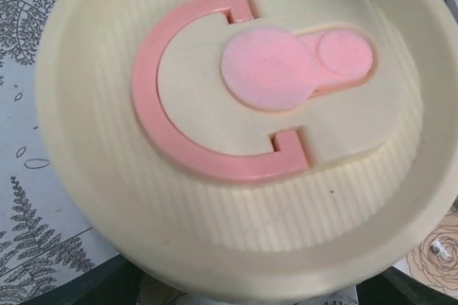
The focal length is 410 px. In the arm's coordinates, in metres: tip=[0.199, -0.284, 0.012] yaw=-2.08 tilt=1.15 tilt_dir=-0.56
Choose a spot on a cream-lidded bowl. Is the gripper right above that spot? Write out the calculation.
Cream-lidded bowl: pixel (257, 107)
Spot straight below the gripper: (249, 262)
Gap right in the picture ≈ -0.004 m
Gap up in the picture ≈ 0.030 m
Picture right, in the arm's axes = (cos(yaw), sin(yaw)) = (cos(-2.08), sin(-2.08)) = (-0.487, -0.873)
Picture up, in the arm's axes = (-sin(yaw), cos(yaw)) = (0.873, -0.487)
Move = gap right * picture right + gap up * picture up = -0.004 * (-0.487, -0.873) + 0.030 * (0.873, -0.487) = (0.028, -0.011) m
Target = tip + move = (0.199, -0.284) + (0.028, -0.011) = (0.227, -0.295) m
Length of the move = sqrt(0.028^2 + (-0.011)^2) = 0.030 m
Lined up (within 0.02 m)? 0.030 >= 0.02, so no
